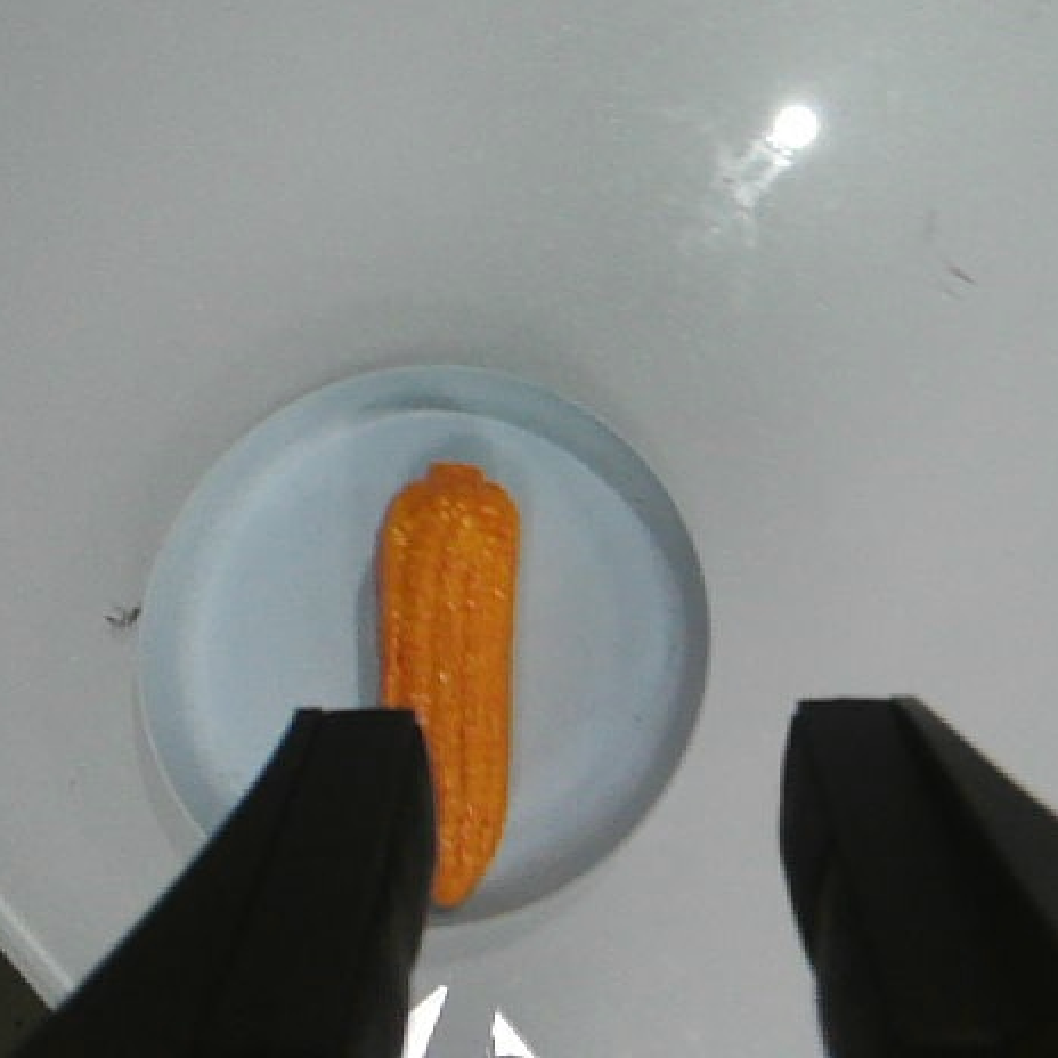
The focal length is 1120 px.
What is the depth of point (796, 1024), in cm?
36.9
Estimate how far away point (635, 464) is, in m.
0.385
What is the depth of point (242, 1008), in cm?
7.3
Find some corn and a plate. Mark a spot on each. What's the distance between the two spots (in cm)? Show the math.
Corn: at (450, 527), depth ≈ 34.5 cm
Plate: at (258, 625), depth ≈ 37.5 cm
Offset across the image ≈ 7.5 cm
Depth offset = 37.5 − 34.5 = 3.0 cm
Distance = √(offset across the image² + depth offset²) = √(7.5² + 3.0²) = 8.1 cm
